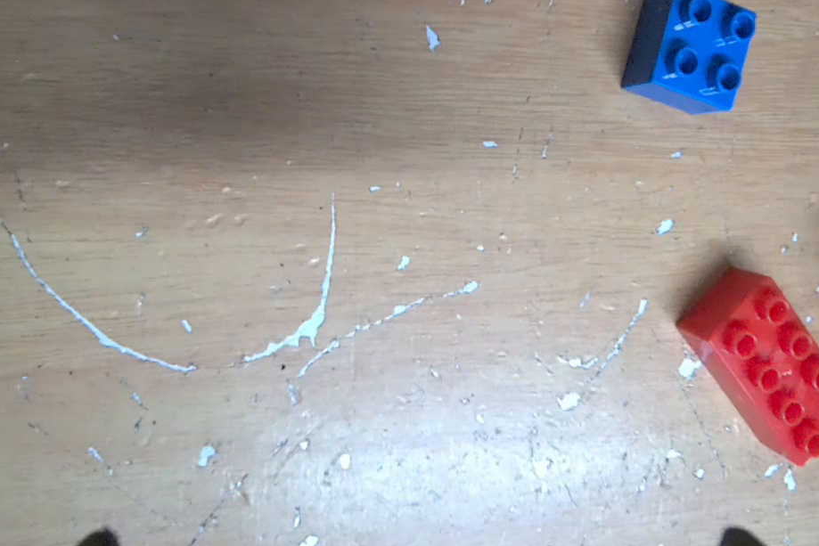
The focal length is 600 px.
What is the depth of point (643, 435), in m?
0.234
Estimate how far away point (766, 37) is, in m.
0.227
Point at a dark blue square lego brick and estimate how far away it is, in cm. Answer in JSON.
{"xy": [683, 69], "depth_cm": 20.0}
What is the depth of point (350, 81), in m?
0.198
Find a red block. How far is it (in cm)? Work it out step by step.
Pixel: (743, 330)
Edge pixels: (729, 397), (810, 336)
Size in the image = sqrt((810 - 729)**2 + (397 - 336)**2) = 101 px
Real size ~ 3.5 cm
Depth = focal length * real size / size in the image = 600 * 3.5 / 101 = 20.8 cm
